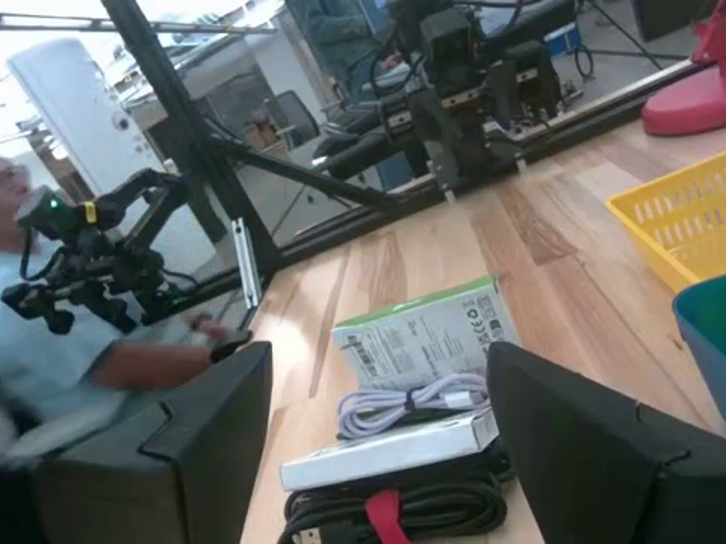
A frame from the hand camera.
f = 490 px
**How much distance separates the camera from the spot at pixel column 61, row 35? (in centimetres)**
325.4 cm

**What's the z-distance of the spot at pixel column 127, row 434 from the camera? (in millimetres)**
63 mm

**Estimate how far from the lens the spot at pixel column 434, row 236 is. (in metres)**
0.643 m

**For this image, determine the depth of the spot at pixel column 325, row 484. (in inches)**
10.5 in

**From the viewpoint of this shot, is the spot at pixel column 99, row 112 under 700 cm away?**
Yes

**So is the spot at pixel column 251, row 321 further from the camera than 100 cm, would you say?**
No

